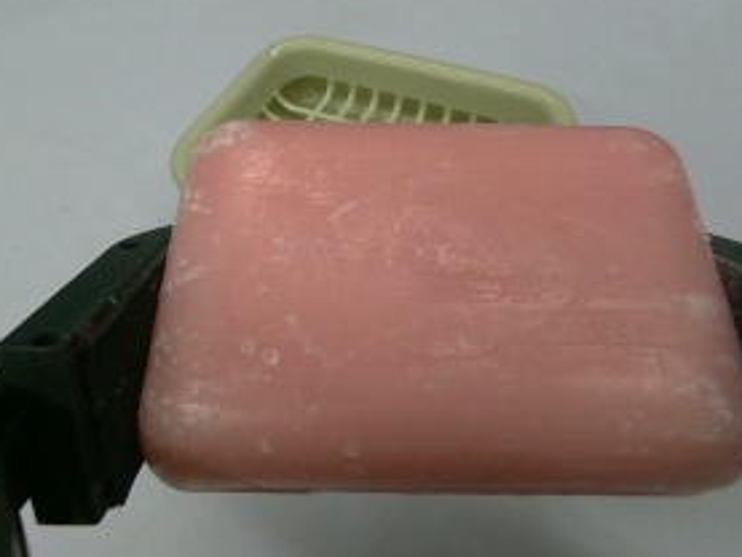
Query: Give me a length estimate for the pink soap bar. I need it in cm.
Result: 7.0
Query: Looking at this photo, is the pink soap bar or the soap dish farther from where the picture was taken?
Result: soap dish
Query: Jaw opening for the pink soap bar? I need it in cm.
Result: 4.8
